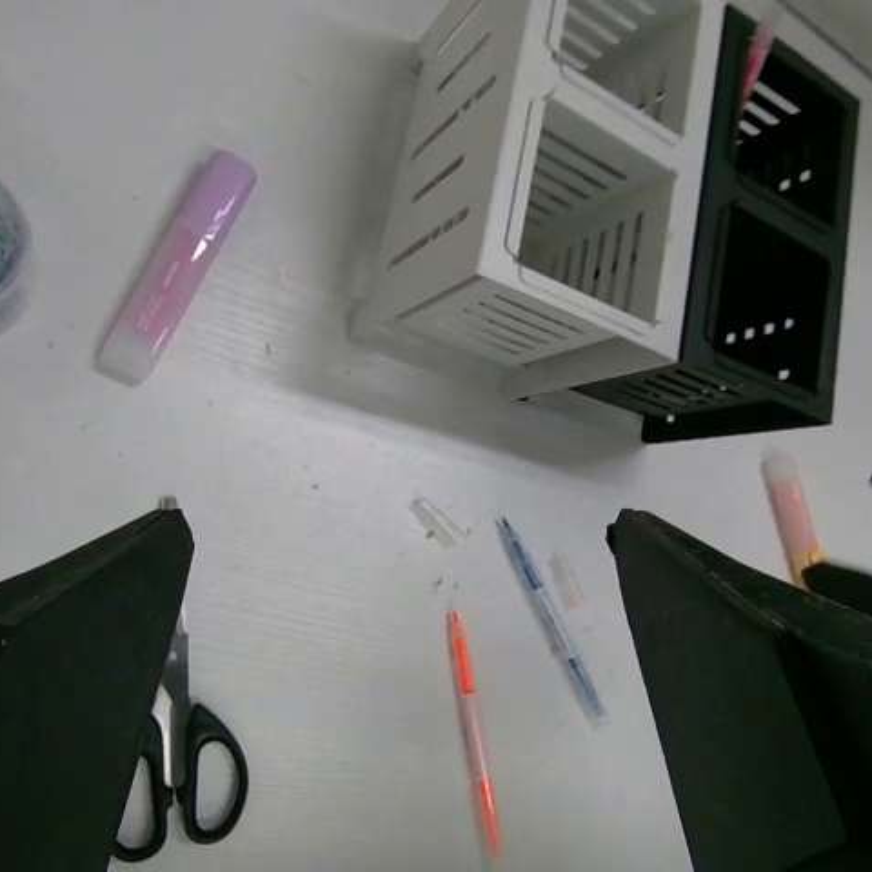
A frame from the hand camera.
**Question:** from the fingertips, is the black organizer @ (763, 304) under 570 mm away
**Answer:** yes

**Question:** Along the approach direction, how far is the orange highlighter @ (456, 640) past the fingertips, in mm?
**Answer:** approximately 82 mm

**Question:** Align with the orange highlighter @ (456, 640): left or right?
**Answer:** right

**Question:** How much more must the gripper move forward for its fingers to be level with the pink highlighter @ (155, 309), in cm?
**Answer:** approximately 17.2 cm

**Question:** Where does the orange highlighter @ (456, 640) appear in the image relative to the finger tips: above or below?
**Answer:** below

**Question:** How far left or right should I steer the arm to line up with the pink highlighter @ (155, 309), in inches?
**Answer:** 4.7 in to the left

